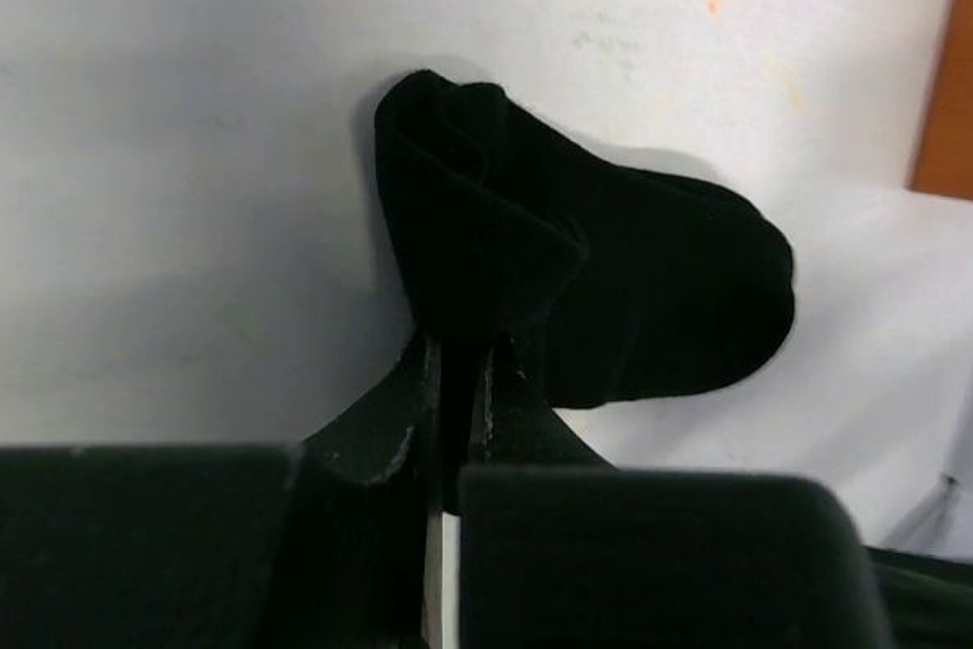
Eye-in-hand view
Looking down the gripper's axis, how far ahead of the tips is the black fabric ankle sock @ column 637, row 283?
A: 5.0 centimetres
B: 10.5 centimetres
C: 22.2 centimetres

A

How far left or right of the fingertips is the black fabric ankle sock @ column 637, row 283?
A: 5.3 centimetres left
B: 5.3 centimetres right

B

